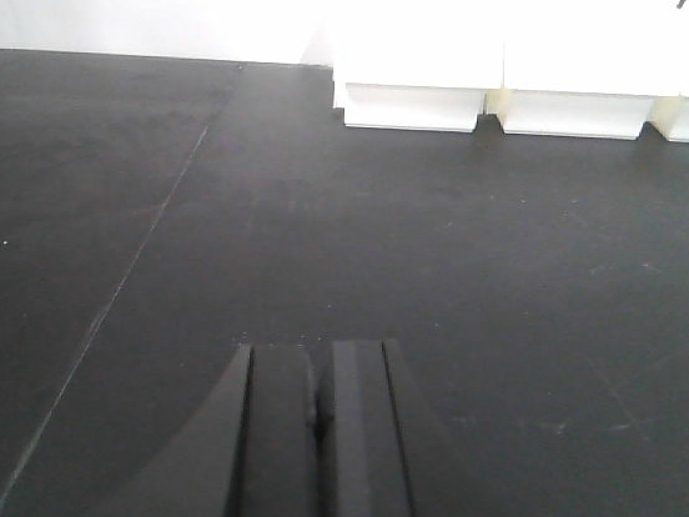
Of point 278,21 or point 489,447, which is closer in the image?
point 489,447

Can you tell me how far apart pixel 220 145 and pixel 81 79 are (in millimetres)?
243

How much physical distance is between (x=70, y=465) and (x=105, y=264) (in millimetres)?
154

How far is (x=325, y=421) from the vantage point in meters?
0.093

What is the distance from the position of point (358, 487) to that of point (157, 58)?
777mm

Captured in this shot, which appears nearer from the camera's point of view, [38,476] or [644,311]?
[38,476]

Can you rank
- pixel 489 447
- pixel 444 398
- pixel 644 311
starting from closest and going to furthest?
pixel 489 447, pixel 444 398, pixel 644 311

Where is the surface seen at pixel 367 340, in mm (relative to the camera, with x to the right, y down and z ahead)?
(13, 44, 336)

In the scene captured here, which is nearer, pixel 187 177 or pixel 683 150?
pixel 187 177

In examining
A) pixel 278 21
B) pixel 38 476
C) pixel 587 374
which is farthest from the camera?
pixel 278 21

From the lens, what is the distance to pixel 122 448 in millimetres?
281

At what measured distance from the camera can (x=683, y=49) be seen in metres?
0.574

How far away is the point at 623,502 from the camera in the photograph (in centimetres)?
28.0

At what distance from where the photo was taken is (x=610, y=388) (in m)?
0.336

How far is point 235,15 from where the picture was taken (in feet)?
2.465

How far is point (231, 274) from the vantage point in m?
0.395

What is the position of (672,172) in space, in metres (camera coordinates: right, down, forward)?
(0.287, -0.076, 0.560)

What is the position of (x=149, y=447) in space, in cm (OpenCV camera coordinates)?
(-8.8, 8.6, 28.2)

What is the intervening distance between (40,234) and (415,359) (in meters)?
0.268

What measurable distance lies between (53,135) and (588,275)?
46.4 cm

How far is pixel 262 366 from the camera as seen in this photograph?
10.8 cm

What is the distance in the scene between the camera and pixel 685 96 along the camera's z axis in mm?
566

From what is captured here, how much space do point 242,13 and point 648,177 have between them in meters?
0.494
